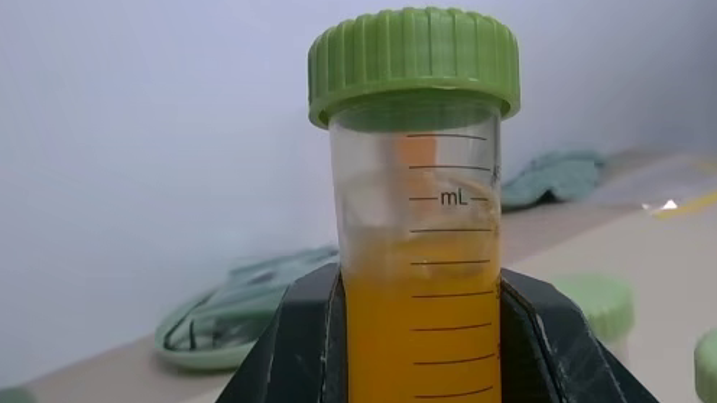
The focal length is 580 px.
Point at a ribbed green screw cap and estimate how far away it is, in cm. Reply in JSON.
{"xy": [409, 48], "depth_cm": 7.6}
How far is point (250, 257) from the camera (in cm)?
64.0
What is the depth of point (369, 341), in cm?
8.5
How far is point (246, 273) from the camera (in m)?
0.59
